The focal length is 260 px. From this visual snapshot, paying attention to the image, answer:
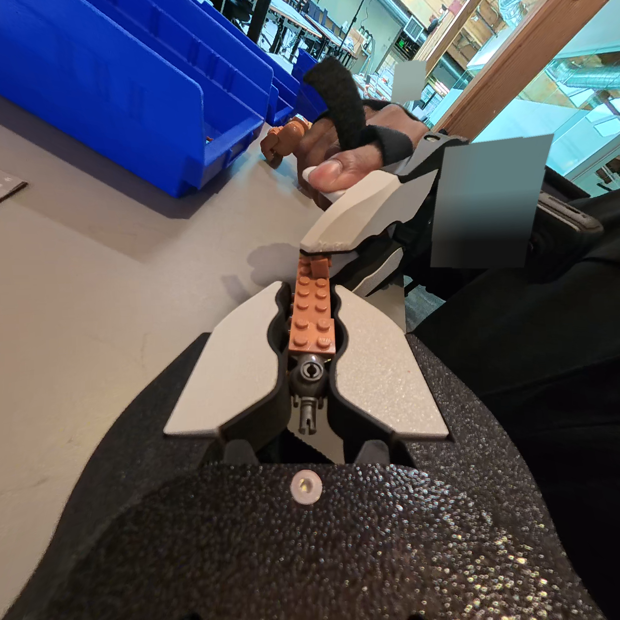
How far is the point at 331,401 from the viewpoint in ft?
0.242

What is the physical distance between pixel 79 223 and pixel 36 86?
117 mm

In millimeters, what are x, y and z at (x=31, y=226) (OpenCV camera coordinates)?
(-180, -54, 168)

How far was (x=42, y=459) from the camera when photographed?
11.6 cm

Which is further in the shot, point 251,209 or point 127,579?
point 251,209

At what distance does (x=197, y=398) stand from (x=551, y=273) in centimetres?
20.6

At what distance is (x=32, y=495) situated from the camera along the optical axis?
0.109 m

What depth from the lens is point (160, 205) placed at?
0.783 feet

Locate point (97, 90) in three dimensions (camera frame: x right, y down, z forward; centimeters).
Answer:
(-15.6, -16.2, 19.2)

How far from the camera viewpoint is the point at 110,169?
23.0cm

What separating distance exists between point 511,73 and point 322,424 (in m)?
1.718

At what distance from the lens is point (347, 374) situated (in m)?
0.077

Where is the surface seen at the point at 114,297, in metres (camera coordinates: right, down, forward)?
(-0.129, -0.008, 0.171)

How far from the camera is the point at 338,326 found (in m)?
0.098

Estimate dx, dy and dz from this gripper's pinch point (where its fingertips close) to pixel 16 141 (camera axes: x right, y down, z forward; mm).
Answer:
(-220, -115, 53)

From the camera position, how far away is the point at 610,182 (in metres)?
2.967

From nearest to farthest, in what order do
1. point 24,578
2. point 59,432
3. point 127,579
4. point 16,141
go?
point 127,579 → point 24,578 → point 59,432 → point 16,141

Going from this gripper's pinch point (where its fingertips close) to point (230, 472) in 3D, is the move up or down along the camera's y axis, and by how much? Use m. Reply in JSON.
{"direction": "down", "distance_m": 0.043}

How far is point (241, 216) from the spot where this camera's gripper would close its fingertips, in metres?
0.196

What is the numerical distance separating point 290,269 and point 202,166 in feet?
0.408

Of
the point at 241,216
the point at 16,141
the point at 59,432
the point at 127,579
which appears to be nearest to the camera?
the point at 127,579

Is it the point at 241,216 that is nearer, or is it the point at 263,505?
the point at 263,505

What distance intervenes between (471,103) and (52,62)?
1634 millimetres

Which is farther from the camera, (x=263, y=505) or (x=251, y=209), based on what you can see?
(x=251, y=209)

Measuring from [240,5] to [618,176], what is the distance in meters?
4.784

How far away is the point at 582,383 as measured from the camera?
0.177 metres

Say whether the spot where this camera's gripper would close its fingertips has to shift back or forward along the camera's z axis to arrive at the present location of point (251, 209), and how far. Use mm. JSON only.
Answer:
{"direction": "forward", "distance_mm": 171}
